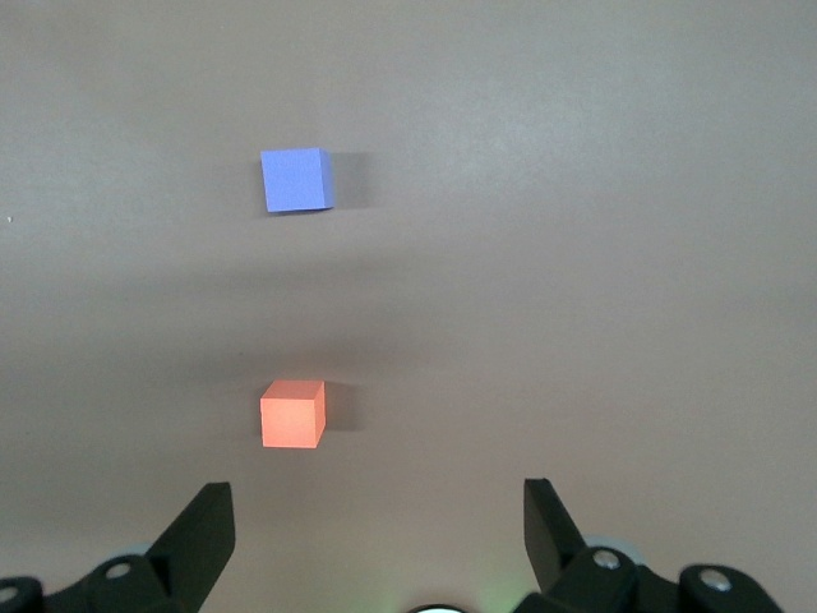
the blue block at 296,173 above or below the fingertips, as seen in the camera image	Above
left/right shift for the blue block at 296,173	Left: 101 mm
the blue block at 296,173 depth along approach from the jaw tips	354 mm
